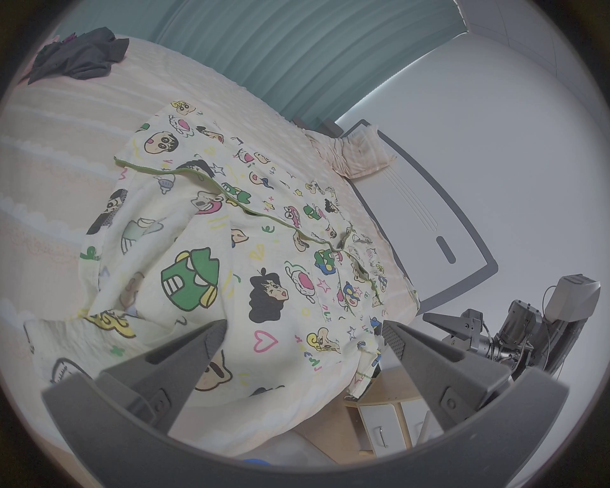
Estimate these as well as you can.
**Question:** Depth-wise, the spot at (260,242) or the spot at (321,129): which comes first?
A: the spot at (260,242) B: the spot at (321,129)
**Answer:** A

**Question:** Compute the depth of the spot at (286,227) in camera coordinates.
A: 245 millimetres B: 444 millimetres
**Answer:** A

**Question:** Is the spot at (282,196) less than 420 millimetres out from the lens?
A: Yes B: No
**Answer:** A

